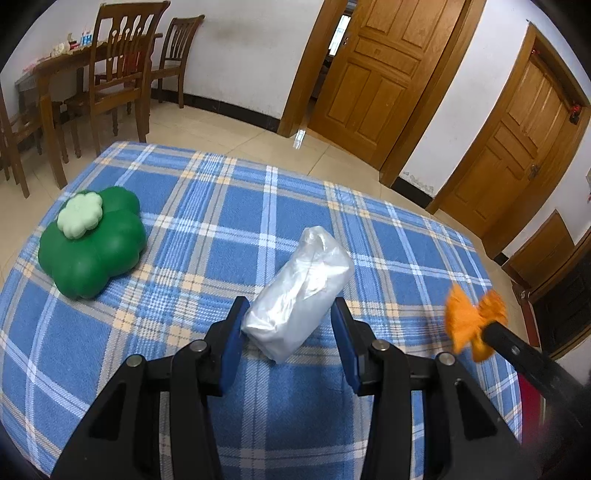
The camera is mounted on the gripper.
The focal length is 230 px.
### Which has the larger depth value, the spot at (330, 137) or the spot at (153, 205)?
The spot at (330, 137).

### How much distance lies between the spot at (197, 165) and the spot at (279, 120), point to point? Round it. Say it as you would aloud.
Sixty-four inches.

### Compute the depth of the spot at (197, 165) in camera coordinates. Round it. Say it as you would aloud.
Eight inches.

